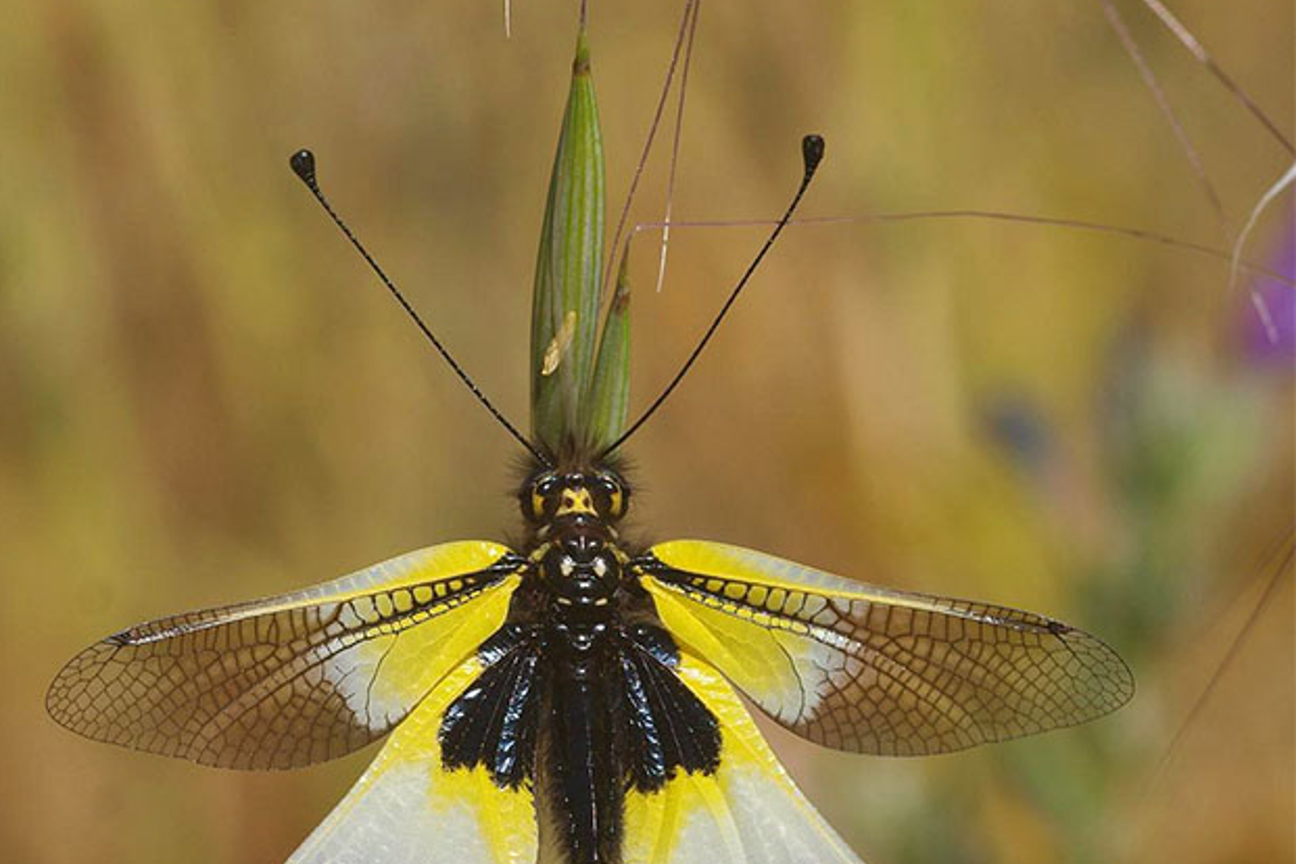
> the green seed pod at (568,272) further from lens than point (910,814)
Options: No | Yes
No
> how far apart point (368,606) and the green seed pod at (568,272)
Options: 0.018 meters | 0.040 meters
0.018 meters
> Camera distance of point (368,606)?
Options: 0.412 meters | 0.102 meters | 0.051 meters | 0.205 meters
0.102 meters
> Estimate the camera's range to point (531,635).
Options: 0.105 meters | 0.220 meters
0.105 meters
